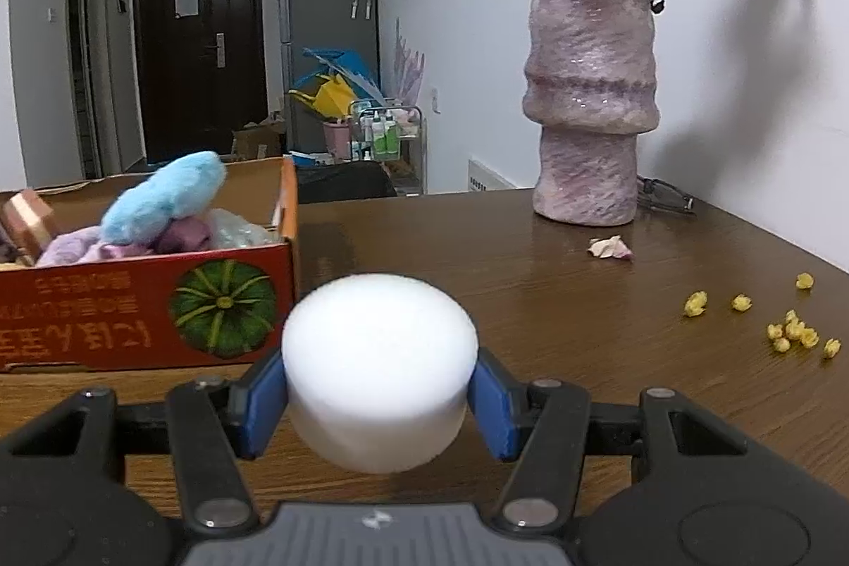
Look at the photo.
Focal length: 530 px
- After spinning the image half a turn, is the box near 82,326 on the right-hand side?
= yes
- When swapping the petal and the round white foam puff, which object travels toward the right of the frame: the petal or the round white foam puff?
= the round white foam puff
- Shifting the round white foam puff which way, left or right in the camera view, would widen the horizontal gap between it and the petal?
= left
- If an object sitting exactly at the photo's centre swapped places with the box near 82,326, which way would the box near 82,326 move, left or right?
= right
